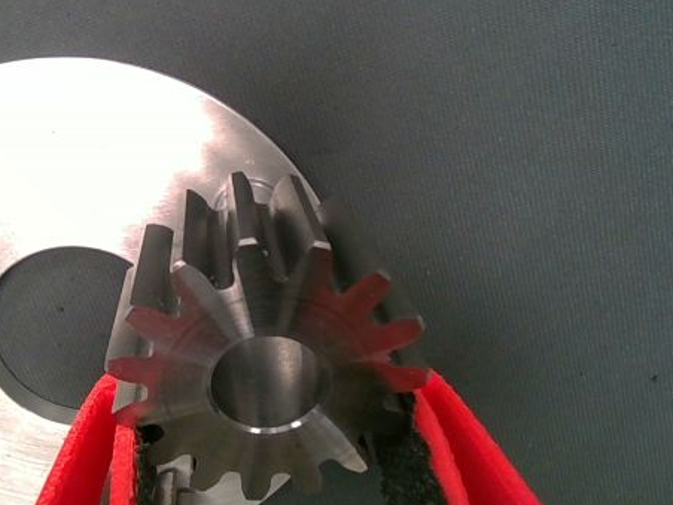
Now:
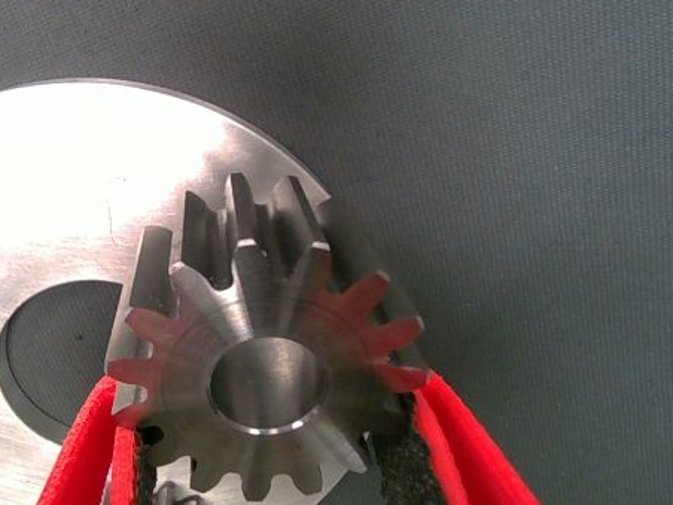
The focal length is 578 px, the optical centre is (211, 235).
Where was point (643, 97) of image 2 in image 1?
[573, 73]
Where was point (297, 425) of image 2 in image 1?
moved
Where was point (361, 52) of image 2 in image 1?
[317, 32]
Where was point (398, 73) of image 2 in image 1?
[351, 51]
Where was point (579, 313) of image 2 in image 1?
[532, 280]
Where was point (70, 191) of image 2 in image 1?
[53, 159]
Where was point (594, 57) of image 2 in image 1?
[526, 36]
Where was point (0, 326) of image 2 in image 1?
out of view
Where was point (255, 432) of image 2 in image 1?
moved
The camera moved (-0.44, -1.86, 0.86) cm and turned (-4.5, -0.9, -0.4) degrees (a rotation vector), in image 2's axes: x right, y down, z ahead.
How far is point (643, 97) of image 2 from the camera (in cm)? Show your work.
Match in image 1: (573, 73)
Lens distortion: too large to triangulate
Depth by eye ≈ 12.1 cm
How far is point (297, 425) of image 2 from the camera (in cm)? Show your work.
Match in image 1: it moved, so can't triangulate
Depth by eye ≈ 7.8 cm
